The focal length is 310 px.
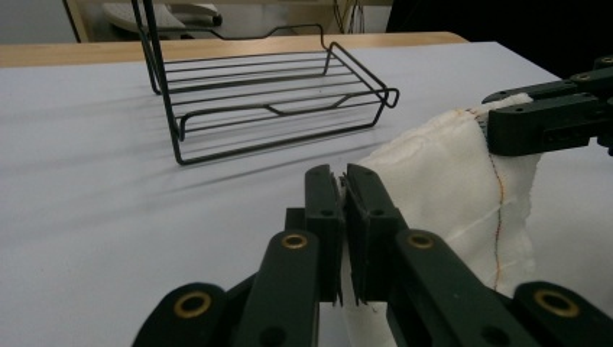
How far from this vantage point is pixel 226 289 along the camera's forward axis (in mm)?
186

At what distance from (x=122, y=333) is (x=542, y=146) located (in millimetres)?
226

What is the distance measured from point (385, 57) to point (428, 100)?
118 millimetres

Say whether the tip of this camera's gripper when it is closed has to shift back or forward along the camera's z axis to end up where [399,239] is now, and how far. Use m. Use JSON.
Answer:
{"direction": "back", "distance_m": 0.044}

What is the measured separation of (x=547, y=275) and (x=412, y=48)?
404mm

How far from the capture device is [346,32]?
1676mm

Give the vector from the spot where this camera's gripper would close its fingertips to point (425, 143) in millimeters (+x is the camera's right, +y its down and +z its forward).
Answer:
(42, -20, 21)

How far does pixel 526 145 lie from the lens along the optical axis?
0.477 ft

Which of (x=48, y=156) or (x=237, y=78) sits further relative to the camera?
(x=237, y=78)

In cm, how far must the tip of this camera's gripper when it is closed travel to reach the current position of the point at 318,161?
16.9

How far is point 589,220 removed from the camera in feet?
0.944

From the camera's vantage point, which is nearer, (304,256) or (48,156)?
(304,256)

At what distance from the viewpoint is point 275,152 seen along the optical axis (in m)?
0.280

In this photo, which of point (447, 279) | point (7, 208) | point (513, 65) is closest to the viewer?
point (447, 279)

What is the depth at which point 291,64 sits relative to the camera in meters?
0.403

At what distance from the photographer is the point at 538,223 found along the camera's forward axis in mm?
273

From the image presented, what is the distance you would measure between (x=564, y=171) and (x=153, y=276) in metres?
0.407

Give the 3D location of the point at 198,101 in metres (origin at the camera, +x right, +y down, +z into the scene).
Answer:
(-0.108, -0.072, 0.313)

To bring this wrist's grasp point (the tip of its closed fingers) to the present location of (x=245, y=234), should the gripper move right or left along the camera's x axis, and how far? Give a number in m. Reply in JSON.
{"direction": "left", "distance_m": 0.052}

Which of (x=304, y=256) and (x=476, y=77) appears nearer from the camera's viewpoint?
(x=304, y=256)

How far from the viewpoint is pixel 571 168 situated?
0.344 meters

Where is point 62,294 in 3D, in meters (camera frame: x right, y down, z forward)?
(-0.132, 0.065, 0.169)

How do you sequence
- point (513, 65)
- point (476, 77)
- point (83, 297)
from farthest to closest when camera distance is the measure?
point (513, 65) → point (476, 77) → point (83, 297)

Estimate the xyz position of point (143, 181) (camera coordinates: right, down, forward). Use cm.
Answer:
(-12.1, 0.6, 23.2)

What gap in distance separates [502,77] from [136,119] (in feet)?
1.735

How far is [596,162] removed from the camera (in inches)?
14.30

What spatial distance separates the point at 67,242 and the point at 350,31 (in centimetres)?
173.8
